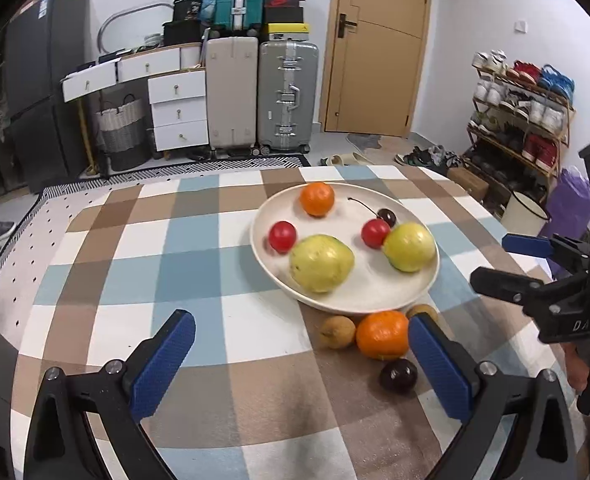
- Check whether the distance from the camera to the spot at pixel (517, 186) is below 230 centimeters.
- yes
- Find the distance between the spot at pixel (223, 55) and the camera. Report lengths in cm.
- Its depth is about 109.5 centimeters.
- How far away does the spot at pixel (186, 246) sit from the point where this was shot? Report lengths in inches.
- Close to 10.3 inches.
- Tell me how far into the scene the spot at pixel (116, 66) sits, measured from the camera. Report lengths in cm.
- Around 91.6 centimeters.
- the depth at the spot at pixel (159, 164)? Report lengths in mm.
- Depth: 1425 millimeters.
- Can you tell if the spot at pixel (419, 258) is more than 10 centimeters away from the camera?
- yes
